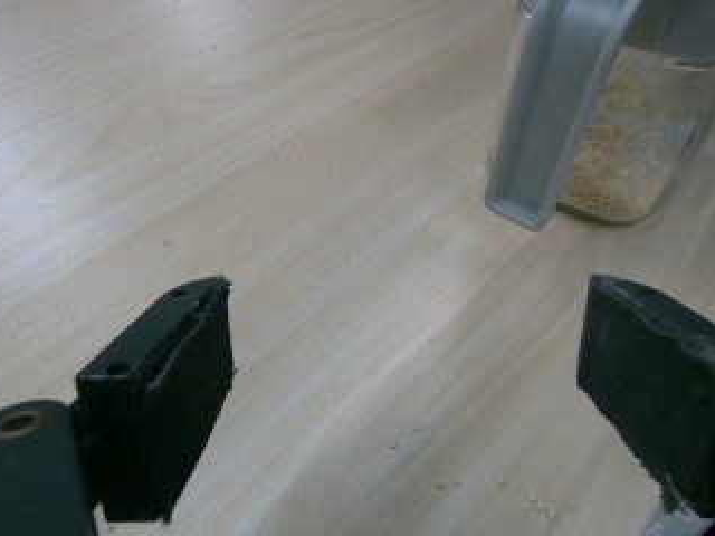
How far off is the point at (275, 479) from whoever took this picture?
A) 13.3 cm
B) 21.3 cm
A
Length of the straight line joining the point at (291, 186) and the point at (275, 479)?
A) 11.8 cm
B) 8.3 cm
A
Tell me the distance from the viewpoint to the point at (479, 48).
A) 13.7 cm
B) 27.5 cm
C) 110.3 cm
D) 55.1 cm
B
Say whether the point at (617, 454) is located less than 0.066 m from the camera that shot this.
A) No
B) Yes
A
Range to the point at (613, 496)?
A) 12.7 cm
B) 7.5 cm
A
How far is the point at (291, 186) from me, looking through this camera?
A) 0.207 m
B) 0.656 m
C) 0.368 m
A
